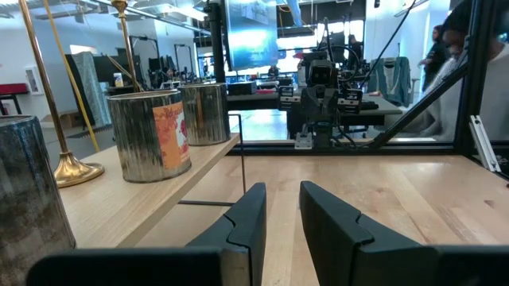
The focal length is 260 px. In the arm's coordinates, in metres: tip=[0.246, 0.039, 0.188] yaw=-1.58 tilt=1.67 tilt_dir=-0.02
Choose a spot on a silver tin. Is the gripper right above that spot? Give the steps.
Silver tin: pixel (147, 112)
Spot straight below the gripper: below the image
Gap right in the image ≈ -0.115 m
Gap up in the image ≈ 0.148 m
Image right, in the arm's axes = (cos(yaw), sin(yaw)) = (cos(-1.58), sin(-1.58)) = (-0.009, -1.000)
Image up, in the arm's axes = (-sin(yaw), cos(yaw)) = (1.000, -0.009)
Move = gap right × image right + gap up × image up = -0.115 × (-0.009, -1.000) + 0.148 × (1.000, -0.009) = (0.149, 0.114) m
Target = tip + move = (0.246, 0.039) + (0.149, 0.114) = (0.395, 0.153) m
Distance to move = √(0.149² + 0.114²) = 0.188 m
Lined up (within 0.02 m)? 0.188 ≥ 0.02, so no
